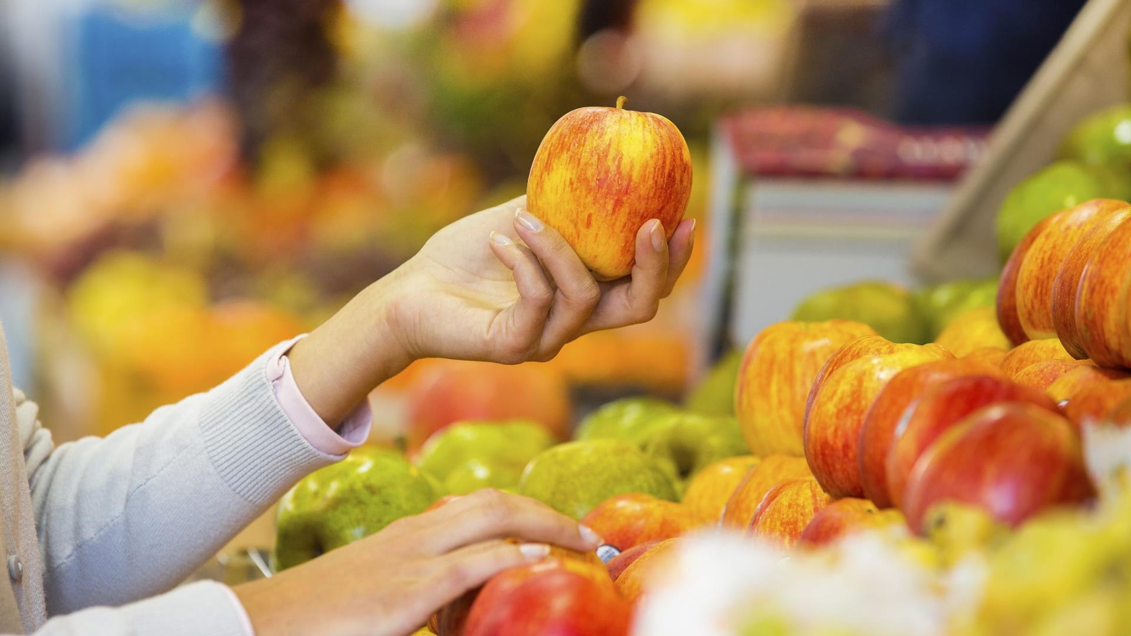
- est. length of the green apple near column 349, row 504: 8 cm
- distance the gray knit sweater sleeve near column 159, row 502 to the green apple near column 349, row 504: 9 cm
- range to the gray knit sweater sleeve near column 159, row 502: 82 cm
